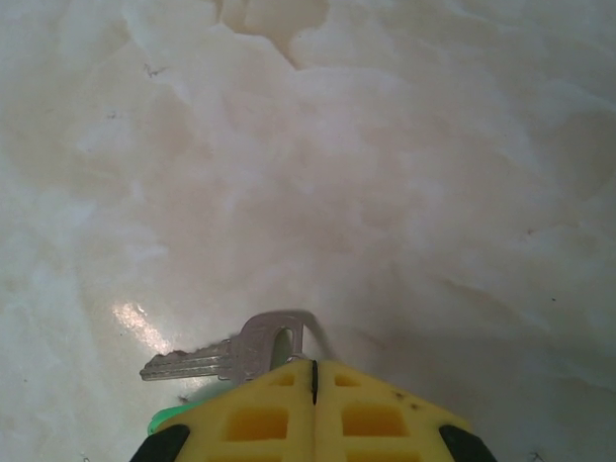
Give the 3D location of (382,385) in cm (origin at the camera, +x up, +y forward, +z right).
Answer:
(-3.0, 7.7, 1.5)

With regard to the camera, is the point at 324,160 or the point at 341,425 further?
the point at 324,160

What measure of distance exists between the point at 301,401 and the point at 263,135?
0.083 m

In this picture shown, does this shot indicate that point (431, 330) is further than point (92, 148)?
No

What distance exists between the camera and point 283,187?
0.123 meters

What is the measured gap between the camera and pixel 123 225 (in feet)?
0.433

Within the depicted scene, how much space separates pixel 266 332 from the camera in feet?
0.389

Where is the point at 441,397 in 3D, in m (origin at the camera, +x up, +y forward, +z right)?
(-0.046, 0.108, 0.037)

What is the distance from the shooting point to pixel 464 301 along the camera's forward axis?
10.9 centimetres

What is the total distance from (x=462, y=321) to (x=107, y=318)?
0.109 metres

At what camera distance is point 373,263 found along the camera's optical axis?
0.115 metres

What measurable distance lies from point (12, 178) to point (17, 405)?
0.256 ft

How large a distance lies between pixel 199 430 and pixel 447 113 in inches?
4.09

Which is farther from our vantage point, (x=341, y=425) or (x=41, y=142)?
(x=41, y=142)

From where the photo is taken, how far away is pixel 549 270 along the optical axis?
0.106 m

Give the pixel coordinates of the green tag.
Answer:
(166, 414)

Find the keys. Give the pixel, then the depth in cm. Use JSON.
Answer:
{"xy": [243, 351], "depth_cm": 11.9}

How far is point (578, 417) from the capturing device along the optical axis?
3.98 inches

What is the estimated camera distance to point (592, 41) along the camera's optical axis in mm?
112
